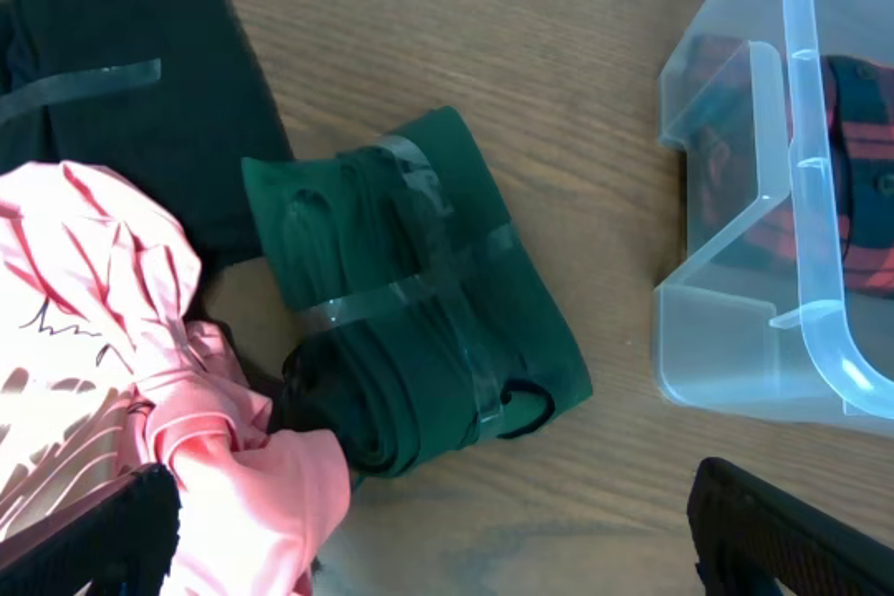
Determine which of the pink garment at column 60, row 386 and the green cloth at column 350, row 229 is farther from the gripper's fingertips and name it.
the pink garment
Spatially speaking, is the container at column 792, row 346 on the right-hand side of the gripper? (yes/no)
yes
Which direction on screen, down or up, brings the container at column 792, row 346 to the green cloth at column 350, row 229?
up
